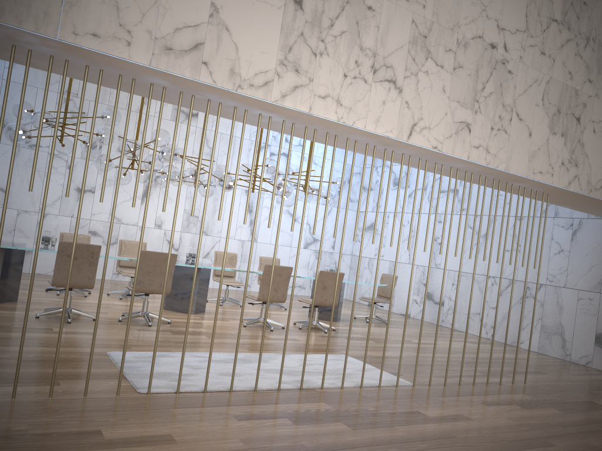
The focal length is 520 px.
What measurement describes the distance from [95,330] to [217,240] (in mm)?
8722

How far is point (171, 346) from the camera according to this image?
597 centimetres

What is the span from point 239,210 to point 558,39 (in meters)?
8.32

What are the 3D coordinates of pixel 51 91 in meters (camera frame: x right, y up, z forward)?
(-5.11, 2.75, 10.67)

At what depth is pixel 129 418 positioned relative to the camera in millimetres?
3607

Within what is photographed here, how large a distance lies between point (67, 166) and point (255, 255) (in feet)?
15.8

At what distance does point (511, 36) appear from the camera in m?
5.81

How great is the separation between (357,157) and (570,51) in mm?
8478

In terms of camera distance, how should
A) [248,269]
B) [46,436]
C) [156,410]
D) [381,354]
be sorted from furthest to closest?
[381,354] → [248,269] → [156,410] → [46,436]

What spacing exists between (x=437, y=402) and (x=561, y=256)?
5.52 m

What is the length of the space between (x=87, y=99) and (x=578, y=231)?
32.7 ft

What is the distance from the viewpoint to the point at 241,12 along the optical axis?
4.16 metres

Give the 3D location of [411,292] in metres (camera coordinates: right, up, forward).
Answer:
(2.66, -1.60, 12.50)

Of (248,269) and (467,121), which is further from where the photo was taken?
(467,121)

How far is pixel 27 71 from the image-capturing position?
12.0ft

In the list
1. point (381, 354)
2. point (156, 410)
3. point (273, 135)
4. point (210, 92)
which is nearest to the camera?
point (156, 410)

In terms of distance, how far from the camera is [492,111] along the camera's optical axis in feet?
18.7

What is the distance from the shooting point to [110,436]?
10.8 ft

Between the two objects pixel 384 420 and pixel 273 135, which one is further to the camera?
pixel 273 135

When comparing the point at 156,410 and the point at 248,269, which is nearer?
the point at 156,410

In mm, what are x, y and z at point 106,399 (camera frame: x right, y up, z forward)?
(-1467, -1312, 3925)

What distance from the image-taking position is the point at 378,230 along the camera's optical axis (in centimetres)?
1389

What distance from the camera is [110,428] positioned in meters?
3.39
